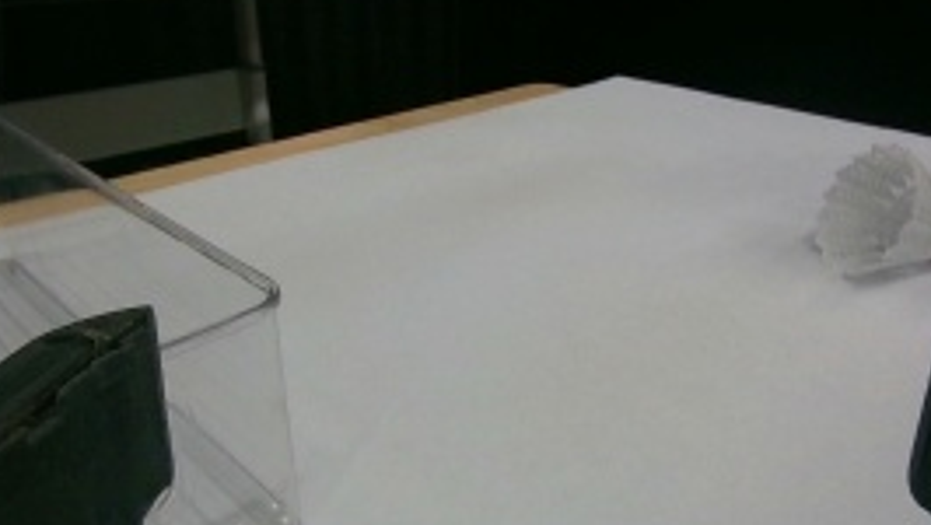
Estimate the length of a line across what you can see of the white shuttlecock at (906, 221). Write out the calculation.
Physical size ≈ 5.5 cm
Endpoints: (900, 148), (910, 263)
Apparent size = sqrt((910 - 900)^2 + (263 - 148)^2) = 115 px
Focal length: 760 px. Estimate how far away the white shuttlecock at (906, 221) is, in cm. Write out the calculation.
Distance from the camera = focal length * physical size / apparent size = 760 * 5.5 / 115 = 36.3 cm
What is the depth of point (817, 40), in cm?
105.1
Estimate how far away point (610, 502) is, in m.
0.23
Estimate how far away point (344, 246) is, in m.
0.39
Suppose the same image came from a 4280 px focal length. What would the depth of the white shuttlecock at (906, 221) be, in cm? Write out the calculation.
Distance from the camera = focal length * physical size / apparent size = 4280 * 5.5 / 115 = 204.7 cm
